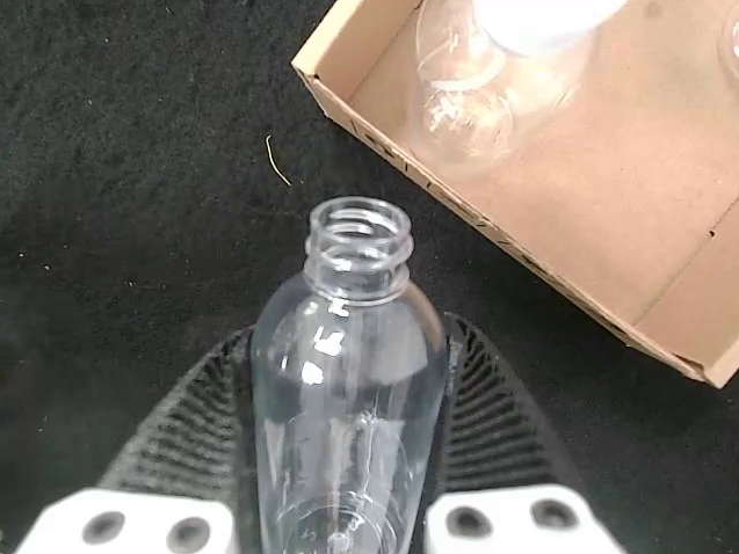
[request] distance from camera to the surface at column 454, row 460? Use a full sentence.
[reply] From the viewpoint of this photo, the surface at column 454, row 460 is 9.1 cm away.
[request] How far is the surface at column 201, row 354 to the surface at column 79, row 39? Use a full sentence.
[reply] The surface at column 201, row 354 and the surface at column 79, row 39 sit about 13.6 cm from each other.
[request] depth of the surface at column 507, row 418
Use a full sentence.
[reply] The image puts the surface at column 507, row 418 at a depth of 9.8 cm.
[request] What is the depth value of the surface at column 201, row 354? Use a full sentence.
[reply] The camera sees the surface at column 201, row 354 at a depth of 21.3 cm.
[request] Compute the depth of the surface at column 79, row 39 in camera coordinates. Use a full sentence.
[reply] Along the camera's viewing axis, the surface at column 79, row 39 is 21.0 cm out.
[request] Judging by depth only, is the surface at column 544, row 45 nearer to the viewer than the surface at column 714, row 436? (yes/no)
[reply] yes
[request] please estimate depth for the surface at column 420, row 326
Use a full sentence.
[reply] Measured from the camera, the surface at column 420, row 326 is 11.6 cm away.
